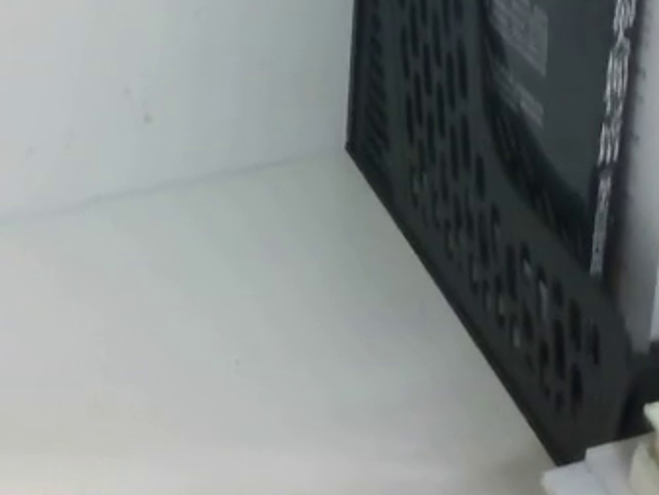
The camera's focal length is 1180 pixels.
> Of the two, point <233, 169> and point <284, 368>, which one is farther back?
point <233, 169>
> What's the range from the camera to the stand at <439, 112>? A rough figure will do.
538 mm
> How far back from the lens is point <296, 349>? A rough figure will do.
563 mm
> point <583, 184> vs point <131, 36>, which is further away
point <131, 36>
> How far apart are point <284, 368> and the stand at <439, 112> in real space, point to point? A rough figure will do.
139 mm
